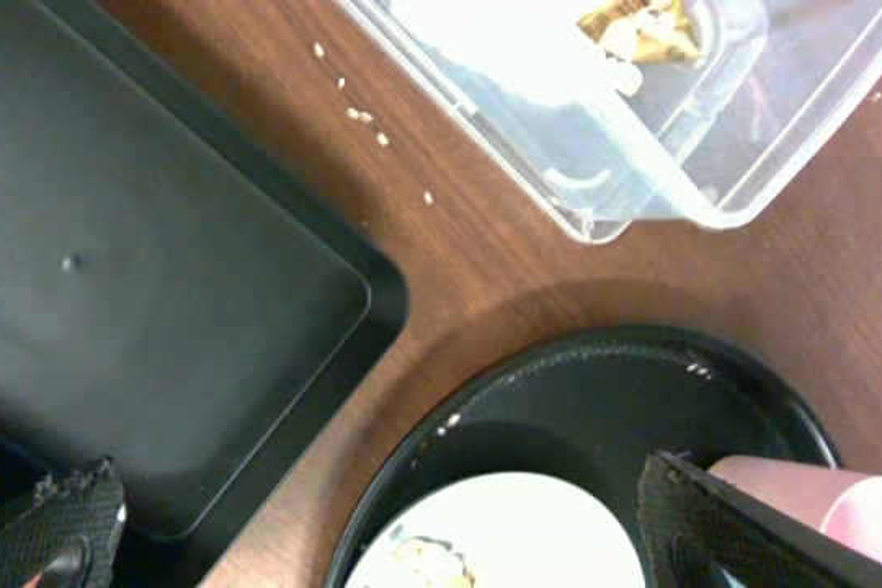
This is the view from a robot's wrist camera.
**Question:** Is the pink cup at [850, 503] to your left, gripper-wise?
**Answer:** no

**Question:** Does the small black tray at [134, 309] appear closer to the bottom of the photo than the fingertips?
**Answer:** no

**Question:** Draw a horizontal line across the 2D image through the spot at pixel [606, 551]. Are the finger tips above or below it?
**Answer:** above

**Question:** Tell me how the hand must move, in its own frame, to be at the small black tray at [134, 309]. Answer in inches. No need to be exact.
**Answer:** left: 5 in, down: 2 in, forward: 6 in

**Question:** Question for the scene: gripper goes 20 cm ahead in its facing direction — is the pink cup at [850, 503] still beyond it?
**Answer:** no

